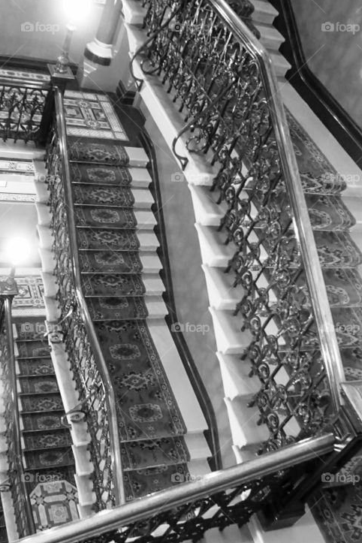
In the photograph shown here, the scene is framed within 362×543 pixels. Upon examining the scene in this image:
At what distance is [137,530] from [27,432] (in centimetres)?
457

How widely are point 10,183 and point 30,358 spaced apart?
330 centimetres

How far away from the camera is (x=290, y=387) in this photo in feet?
12.2

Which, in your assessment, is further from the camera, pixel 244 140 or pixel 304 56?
pixel 304 56

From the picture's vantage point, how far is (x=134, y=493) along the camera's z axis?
4.81m

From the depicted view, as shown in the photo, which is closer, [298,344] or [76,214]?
[298,344]

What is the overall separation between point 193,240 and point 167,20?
7.13ft

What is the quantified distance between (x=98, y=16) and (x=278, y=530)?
297 inches

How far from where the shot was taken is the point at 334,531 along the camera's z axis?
3.29 m

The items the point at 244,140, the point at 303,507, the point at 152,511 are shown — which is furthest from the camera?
the point at 244,140

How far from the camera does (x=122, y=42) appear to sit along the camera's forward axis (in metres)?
8.23

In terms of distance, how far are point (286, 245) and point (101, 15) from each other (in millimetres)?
6071

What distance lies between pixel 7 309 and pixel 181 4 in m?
4.29

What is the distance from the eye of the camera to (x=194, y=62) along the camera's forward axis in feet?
14.3

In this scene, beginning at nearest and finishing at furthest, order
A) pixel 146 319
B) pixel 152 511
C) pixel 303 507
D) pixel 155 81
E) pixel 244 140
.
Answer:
pixel 152 511, pixel 303 507, pixel 244 140, pixel 155 81, pixel 146 319

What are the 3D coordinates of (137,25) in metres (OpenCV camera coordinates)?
(-0.37, -2.06, 5.02)

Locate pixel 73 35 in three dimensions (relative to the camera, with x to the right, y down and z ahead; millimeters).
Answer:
(-1562, -3405, 8580)

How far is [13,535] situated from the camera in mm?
6619

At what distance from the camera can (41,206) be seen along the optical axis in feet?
20.6

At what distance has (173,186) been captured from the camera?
6451mm

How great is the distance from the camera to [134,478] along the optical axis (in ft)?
16.3

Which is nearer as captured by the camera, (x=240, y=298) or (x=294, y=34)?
(x=240, y=298)

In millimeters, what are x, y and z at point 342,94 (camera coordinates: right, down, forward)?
(1316, -1448, 5023)
